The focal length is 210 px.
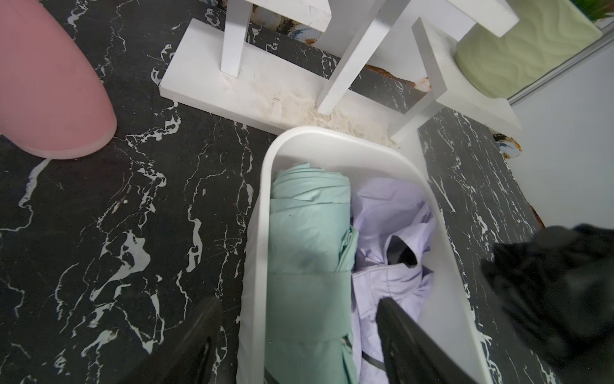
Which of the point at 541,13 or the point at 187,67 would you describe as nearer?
the point at 541,13

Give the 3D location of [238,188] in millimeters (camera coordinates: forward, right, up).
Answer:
(269, -77, -2)

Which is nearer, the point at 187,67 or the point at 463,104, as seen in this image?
the point at 463,104

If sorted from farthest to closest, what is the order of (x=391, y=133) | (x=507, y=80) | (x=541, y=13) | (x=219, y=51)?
(x=391, y=133) → (x=219, y=51) → (x=507, y=80) → (x=541, y=13)

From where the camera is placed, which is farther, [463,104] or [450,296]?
[463,104]

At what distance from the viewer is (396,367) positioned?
0.250ft

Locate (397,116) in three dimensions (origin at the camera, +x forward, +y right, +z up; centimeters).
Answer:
(45.6, 20.8, 14.2)

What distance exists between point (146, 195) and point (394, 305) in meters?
0.25

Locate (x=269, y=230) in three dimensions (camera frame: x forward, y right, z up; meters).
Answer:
(0.126, -0.018, -0.024)

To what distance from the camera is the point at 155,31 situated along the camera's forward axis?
312 millimetres

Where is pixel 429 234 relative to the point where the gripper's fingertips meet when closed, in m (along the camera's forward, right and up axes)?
(0.080, 0.106, 0.014)

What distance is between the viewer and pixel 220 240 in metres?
0.24

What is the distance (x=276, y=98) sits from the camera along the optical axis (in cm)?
33.6

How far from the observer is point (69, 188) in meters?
0.20

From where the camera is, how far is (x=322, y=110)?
0.36 meters

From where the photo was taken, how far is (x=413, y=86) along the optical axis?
0.60m

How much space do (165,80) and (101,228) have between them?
0.581ft

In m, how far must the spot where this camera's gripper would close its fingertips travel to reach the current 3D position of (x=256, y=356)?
0.03

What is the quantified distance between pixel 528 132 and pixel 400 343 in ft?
2.89

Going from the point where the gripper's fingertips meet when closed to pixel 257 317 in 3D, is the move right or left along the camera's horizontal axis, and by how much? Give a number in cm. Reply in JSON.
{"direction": "left", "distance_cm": 2.1}

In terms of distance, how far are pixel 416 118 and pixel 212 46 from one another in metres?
0.34

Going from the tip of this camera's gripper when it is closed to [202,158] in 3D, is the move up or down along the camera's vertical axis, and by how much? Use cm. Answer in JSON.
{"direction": "up", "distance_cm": 8.4}

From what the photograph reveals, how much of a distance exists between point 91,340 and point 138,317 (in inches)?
1.23

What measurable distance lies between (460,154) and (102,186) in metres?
0.68

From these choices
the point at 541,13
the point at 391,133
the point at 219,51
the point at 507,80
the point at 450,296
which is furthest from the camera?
the point at 391,133

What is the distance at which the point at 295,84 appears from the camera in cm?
36.6

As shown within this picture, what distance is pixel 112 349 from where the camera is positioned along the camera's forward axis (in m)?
0.17
